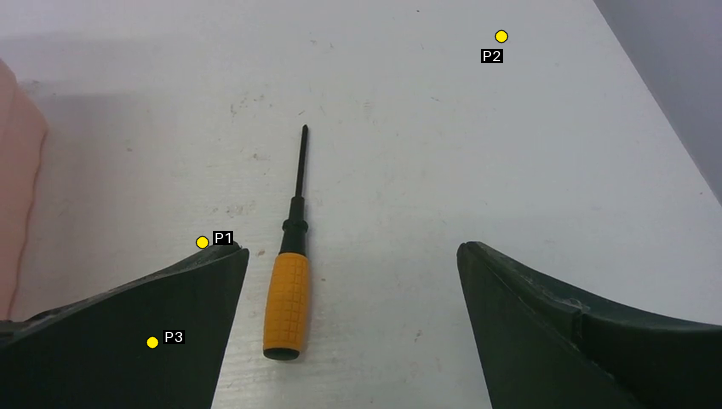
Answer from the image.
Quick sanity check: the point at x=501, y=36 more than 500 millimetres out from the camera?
Nope.

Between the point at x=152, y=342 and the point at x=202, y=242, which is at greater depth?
The point at x=202, y=242.

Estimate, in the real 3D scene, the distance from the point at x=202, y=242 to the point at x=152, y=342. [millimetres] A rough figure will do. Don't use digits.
One hundred fifty-three millimetres.

